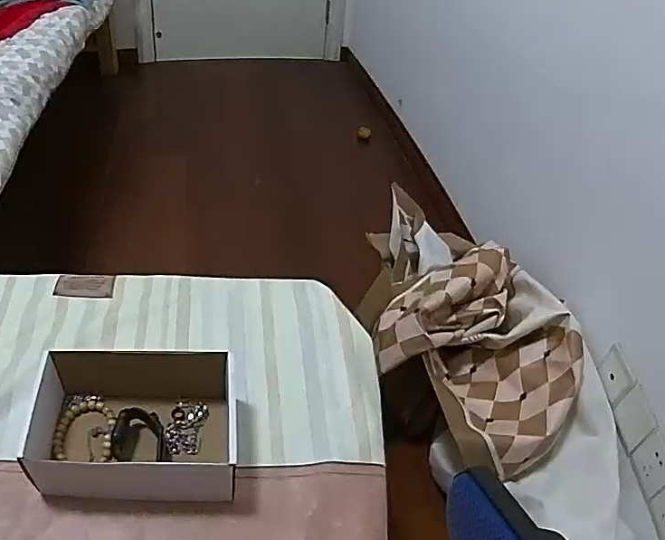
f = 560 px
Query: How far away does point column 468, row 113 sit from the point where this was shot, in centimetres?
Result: approx. 143.5 centimetres
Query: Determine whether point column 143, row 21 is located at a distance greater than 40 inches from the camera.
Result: yes
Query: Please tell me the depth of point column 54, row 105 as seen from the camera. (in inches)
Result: approx. 78.0 inches
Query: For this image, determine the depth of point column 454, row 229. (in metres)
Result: approx. 1.549 metres
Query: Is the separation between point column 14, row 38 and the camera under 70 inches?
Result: yes
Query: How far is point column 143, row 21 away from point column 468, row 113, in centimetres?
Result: approx. 159.4 centimetres
